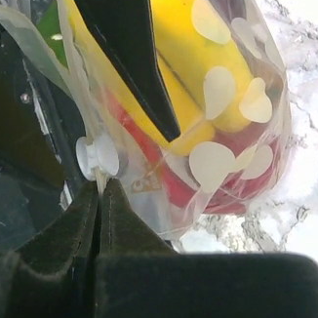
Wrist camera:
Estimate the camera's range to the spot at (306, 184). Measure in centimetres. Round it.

34

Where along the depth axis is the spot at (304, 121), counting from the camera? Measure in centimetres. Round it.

33

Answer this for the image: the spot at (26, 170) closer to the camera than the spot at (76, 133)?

yes

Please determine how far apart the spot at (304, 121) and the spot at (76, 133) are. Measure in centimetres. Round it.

22

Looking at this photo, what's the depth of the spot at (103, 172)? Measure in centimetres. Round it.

13

